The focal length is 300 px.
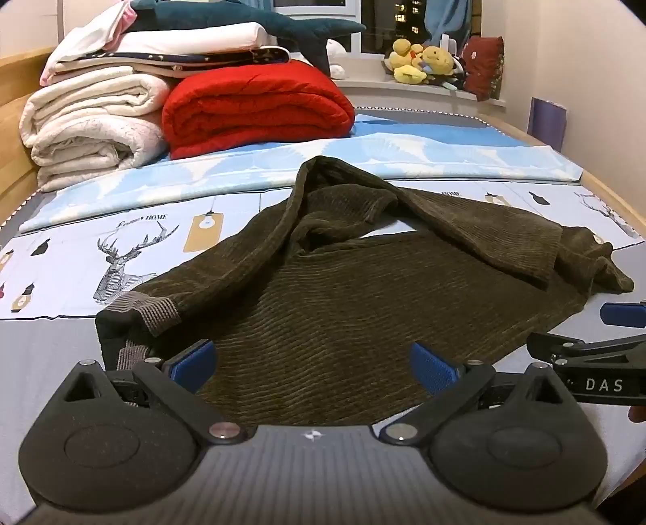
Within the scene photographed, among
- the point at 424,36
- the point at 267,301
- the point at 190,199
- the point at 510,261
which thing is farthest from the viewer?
the point at 424,36

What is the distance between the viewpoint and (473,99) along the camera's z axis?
1199 mm

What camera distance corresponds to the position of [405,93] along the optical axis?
1180 millimetres

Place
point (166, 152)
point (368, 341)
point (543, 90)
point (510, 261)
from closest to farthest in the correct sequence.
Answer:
1. point (368, 341)
2. point (510, 261)
3. point (166, 152)
4. point (543, 90)

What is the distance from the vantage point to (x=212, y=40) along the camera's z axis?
660 mm

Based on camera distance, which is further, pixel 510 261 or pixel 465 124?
pixel 465 124

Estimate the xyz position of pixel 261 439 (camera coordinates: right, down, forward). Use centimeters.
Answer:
(-1.2, 3.7, 5.8)

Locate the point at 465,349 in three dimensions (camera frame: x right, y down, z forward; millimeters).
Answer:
(165, 87, 293)

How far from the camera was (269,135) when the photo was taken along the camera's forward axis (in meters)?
0.806

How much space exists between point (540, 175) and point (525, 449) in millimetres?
976

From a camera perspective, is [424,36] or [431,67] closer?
[431,67]

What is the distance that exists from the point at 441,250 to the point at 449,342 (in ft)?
0.567

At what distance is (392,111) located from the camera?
117.5cm

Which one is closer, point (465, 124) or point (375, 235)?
point (375, 235)

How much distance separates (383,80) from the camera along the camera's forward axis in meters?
1.196

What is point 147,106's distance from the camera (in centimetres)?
69.9

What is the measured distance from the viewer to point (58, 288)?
38.6 cm

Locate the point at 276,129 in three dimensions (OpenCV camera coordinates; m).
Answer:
(-0.111, -0.406, 0.796)

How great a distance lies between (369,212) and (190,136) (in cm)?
60.6

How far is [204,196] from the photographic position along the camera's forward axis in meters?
0.601

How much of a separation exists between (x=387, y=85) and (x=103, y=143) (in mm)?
1173

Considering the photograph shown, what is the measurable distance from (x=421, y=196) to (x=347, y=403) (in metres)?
0.416

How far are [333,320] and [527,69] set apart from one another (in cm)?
173.3
